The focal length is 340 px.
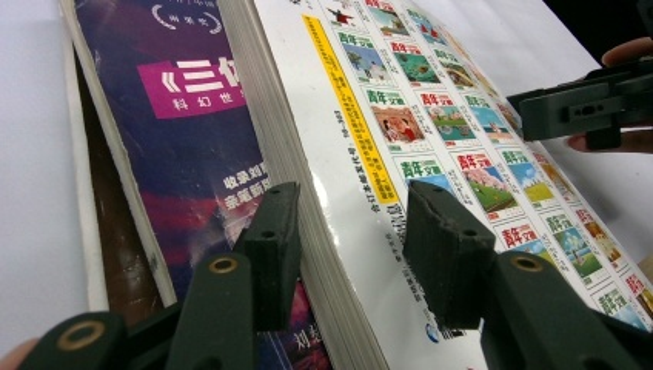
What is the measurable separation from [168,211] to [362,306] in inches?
2.57

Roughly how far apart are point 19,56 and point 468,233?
0.175m

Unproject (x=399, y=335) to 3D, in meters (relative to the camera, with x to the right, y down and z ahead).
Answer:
(0.019, 0.039, 0.086)

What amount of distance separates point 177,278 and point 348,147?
0.065 metres

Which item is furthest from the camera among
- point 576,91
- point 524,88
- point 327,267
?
point 524,88

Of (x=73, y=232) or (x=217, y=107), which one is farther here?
(x=217, y=107)

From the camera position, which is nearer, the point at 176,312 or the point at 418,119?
the point at 176,312

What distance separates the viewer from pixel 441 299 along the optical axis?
0.251 ft

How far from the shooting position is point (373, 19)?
7.52 inches

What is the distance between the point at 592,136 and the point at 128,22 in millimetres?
278

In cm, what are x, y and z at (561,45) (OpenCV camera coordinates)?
(30.5, -18.2, 43.0)

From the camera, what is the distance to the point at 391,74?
6.61 inches

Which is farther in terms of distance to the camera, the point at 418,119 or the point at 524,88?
the point at 524,88

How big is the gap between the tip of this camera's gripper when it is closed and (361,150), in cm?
2.0

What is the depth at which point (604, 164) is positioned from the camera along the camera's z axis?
12.07 inches

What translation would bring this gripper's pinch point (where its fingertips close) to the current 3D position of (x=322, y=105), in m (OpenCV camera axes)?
(-0.011, -0.036, 0.005)

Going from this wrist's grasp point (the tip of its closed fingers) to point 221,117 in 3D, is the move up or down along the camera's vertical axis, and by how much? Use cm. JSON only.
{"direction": "up", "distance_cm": 3.4}

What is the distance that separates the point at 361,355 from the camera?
0.082 m

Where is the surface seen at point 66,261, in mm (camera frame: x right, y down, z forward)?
(-82, 24, 104)

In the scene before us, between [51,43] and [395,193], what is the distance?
15.5 centimetres

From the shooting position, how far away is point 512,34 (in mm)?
375

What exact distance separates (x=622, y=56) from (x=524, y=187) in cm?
14.9

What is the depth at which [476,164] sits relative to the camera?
0.542 feet

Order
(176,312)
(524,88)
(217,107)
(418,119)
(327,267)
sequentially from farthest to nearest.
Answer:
(524,88) > (418,119) > (217,107) > (327,267) > (176,312)

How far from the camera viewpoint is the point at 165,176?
0.108 meters

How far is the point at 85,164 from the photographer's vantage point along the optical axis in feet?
0.386

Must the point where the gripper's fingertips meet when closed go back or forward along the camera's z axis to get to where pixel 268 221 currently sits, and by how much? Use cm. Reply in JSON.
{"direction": "back", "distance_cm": 3.6}
